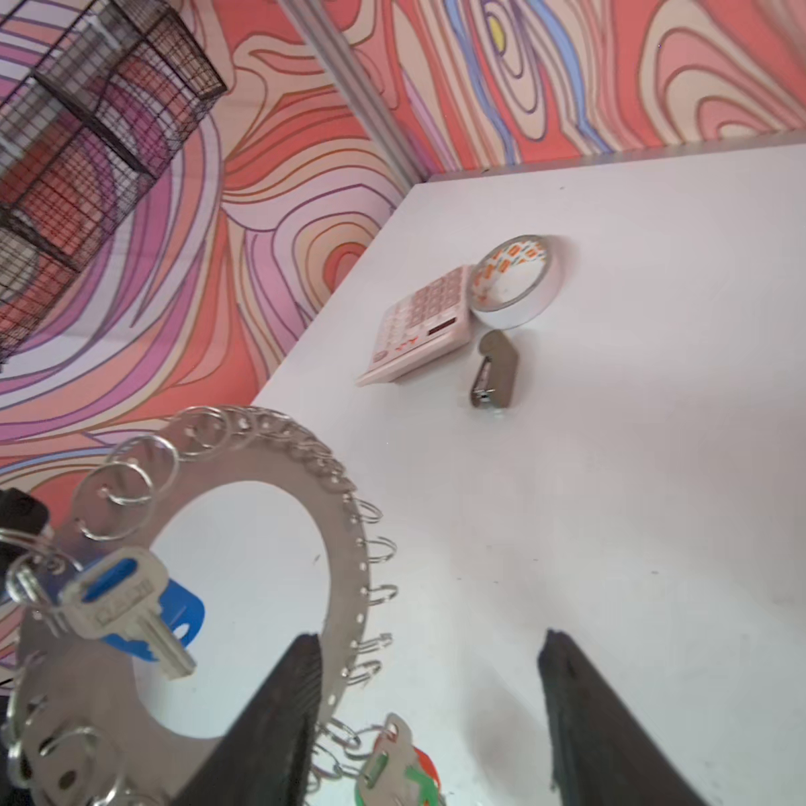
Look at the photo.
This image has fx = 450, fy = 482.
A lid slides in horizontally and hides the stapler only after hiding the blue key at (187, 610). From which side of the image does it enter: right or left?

left

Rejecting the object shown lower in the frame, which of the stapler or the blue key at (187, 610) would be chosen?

the stapler

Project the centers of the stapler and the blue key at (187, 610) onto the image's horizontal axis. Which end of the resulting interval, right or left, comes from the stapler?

right

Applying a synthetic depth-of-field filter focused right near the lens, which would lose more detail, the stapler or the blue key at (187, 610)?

the stapler

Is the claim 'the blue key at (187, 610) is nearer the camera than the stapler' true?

yes

